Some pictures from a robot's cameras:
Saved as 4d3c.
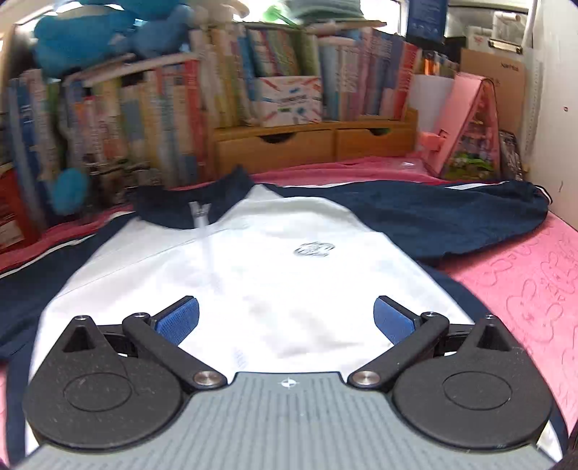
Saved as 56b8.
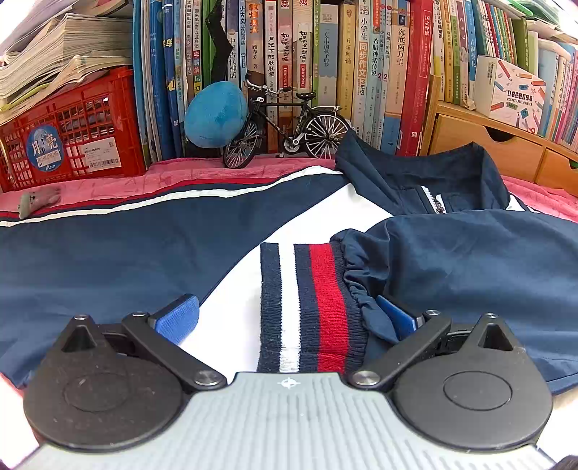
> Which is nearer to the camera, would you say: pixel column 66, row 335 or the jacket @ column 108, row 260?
Pixel column 66, row 335.
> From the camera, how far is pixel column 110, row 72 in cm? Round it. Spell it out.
Twenty-two centimetres.
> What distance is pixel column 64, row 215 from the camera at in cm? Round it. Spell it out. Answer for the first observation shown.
Thirty-five centimetres.
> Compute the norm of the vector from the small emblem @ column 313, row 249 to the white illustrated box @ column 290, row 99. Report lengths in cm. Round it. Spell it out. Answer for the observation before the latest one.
Thirty-two centimetres.
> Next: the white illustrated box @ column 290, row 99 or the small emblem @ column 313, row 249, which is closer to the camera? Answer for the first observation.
The small emblem.
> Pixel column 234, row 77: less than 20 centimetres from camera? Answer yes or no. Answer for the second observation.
No.
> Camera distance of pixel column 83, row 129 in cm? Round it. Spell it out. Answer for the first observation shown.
Thirty-four centimetres.
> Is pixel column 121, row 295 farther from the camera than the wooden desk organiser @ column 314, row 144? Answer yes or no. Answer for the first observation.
No.
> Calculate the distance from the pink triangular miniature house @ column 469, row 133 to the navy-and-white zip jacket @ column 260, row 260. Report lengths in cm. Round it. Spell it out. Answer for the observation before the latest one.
Fifty centimetres.
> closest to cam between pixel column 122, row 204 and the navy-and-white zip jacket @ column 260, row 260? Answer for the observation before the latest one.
The navy-and-white zip jacket @ column 260, row 260.
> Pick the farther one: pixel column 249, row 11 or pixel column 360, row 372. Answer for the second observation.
Pixel column 249, row 11.
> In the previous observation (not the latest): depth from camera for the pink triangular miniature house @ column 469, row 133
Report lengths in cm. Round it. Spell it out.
Forty-four centimetres.
